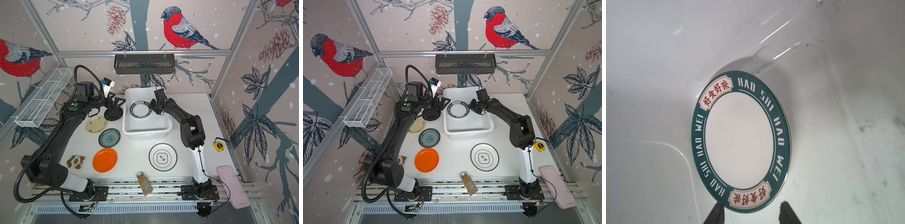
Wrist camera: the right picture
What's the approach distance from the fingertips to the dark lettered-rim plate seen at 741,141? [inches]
4.3
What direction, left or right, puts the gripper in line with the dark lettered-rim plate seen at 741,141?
left
